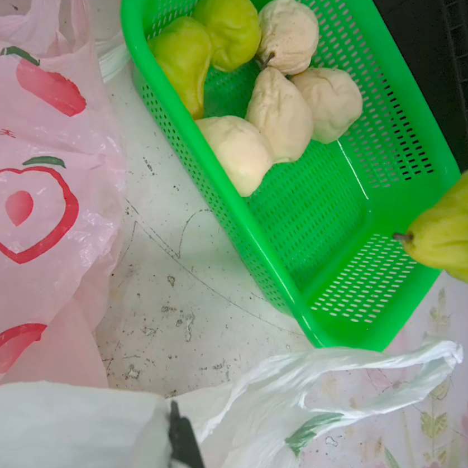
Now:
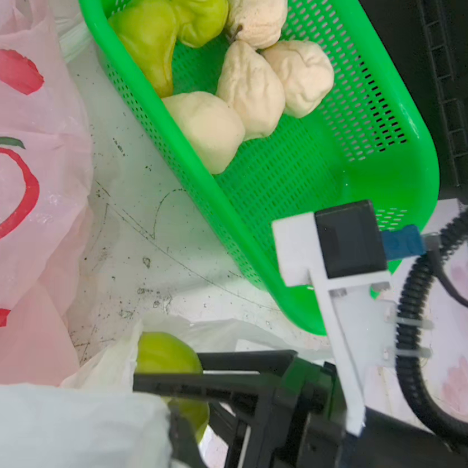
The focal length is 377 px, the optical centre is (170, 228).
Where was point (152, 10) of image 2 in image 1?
[189, 36]
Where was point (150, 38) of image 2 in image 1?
[186, 63]
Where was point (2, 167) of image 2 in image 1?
[44, 185]
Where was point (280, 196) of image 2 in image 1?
[304, 221]
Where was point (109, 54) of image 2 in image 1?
[149, 80]
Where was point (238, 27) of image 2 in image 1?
[270, 54]
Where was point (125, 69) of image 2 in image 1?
[164, 95]
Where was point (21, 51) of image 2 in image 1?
[65, 74]
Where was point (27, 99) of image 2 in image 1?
[70, 121]
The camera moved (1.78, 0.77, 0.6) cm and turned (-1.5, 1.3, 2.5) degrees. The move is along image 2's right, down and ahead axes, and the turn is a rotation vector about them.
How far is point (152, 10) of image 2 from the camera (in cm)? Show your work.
Match in image 1: (189, 36)
Lens distortion: small, but non-square pixels can throw off triangulation
Depth by eye: about 32.2 cm
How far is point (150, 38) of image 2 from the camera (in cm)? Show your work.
Match in image 1: (186, 63)
Lens distortion: small, but non-square pixels can throw off triangulation
Depth by eye: about 32.6 cm
